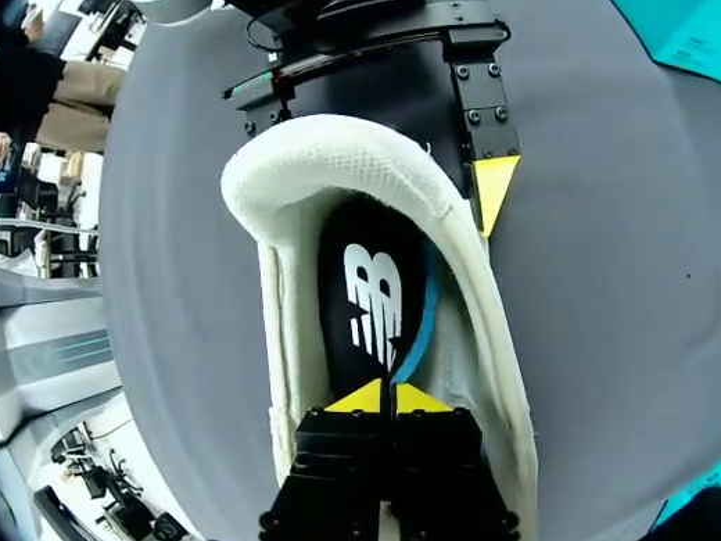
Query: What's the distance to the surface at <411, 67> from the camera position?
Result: 15.2 cm
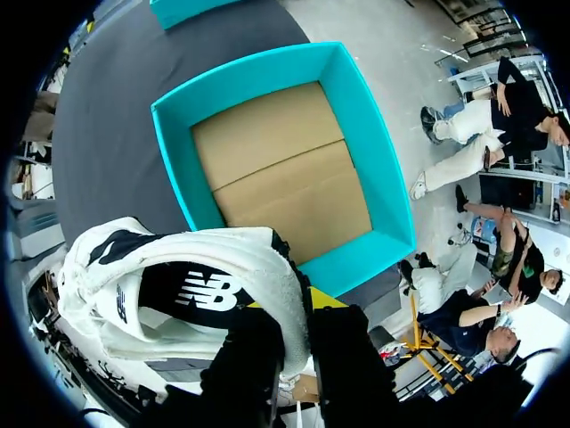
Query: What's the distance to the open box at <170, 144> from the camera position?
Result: 19.6 cm
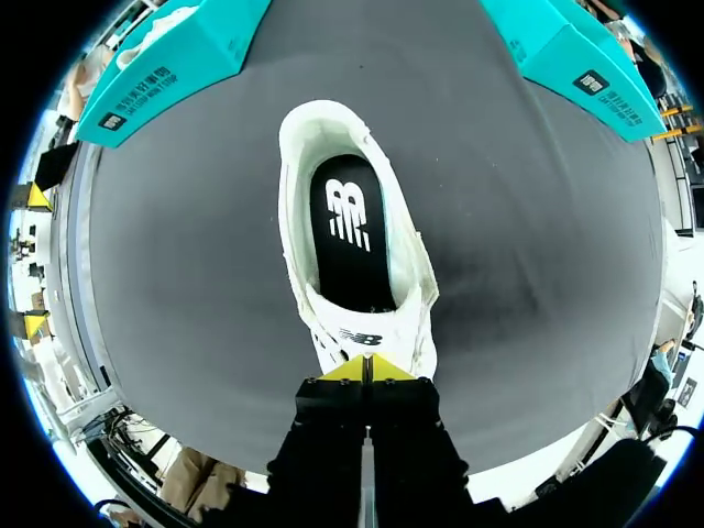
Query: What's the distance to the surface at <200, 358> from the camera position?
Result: 23.7 cm
